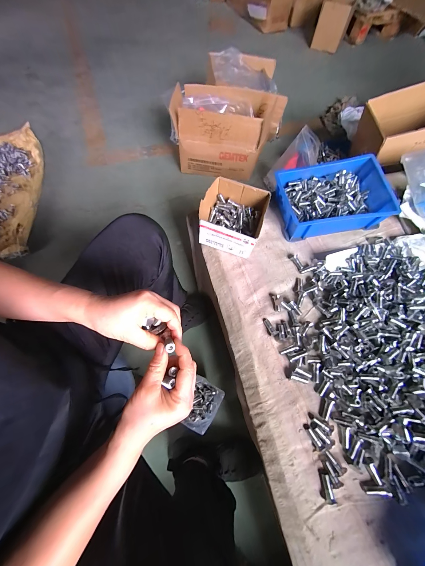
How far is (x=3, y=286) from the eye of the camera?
0.258m

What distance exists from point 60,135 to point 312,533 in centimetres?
180.8

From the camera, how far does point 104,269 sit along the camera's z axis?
38.9 centimetres

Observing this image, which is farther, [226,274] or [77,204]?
[77,204]

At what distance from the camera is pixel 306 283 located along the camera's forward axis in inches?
19.84

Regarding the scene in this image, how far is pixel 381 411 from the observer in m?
0.382

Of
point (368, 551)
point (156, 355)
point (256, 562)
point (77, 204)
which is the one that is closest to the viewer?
point (156, 355)

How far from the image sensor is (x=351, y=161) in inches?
21.43

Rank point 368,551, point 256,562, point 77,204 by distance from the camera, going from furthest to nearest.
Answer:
1. point 77,204
2. point 256,562
3. point 368,551

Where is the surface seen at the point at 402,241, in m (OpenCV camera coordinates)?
(0.487, -0.108, 0.549)

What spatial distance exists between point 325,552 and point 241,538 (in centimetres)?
33.2

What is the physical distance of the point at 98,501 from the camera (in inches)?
8.95

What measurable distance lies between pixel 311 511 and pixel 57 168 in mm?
1537

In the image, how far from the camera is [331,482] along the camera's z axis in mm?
343

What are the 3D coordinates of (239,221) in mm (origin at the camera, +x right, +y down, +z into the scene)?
(67, -151, 526)

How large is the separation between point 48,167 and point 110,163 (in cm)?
30.3

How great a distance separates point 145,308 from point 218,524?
47.1 cm

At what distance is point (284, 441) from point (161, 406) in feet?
0.879

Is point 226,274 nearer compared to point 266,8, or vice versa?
point 226,274

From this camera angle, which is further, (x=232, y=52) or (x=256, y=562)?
(x=232, y=52)

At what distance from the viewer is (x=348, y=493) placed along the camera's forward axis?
0.347 metres

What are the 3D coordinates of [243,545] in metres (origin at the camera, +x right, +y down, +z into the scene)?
(0.074, 0.636, 0.520)

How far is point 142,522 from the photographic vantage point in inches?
17.10
